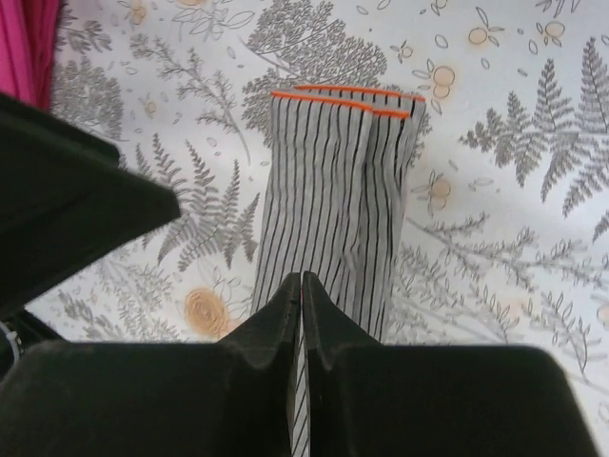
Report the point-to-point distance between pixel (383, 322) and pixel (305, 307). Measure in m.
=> 0.136
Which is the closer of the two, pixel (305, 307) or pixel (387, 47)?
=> pixel (305, 307)
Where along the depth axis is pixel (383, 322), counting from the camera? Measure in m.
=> 0.229
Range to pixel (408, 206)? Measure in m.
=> 0.218
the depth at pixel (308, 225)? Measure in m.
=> 0.222
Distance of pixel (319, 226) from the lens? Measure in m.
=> 0.218
